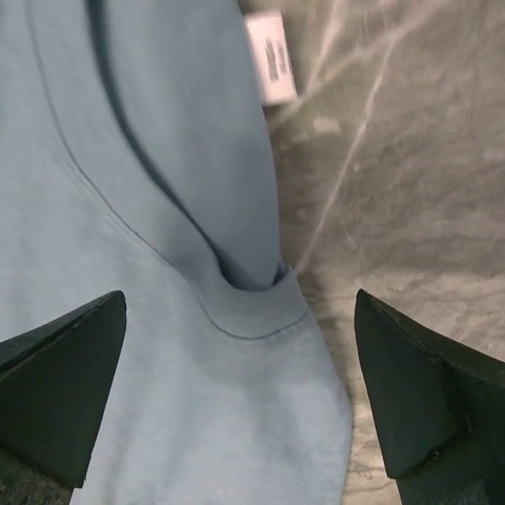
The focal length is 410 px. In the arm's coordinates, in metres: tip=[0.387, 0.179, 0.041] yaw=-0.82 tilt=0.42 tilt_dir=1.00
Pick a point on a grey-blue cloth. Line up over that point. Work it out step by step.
Grey-blue cloth: at (91, 155)
Where the gripper would land: (246, 269)
Gap right in the image: about -0.058 m
Gap up in the image: about 0.047 m
Image right, in the arm's axes = (cos(yaw), sin(yaw)) = (cos(-0.82), sin(-0.82)) = (0.682, -0.731)
Image up, in the arm's axes = (-sin(yaw), cos(yaw)) = (0.731, 0.682)
Move = gap right * image right + gap up * image up = -0.058 * (0.682, -0.731) + 0.047 * (0.731, 0.682) = (-0.005, 0.074) m
Target = tip + move = (0.387, 0.179) + (-0.005, 0.074) = (0.382, 0.253) m
Length of the move = sqrt((-0.005)^2 + 0.074^2) = 0.074 m
Lined up to begin with (within 0.02 m)? 0.074 >= 0.02, so no
